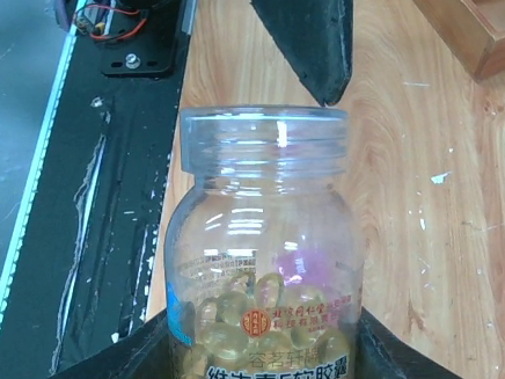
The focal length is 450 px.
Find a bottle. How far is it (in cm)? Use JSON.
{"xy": [263, 250], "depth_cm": 9.1}
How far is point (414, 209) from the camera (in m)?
0.353
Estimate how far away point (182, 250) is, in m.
0.097
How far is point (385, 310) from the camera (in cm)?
32.9
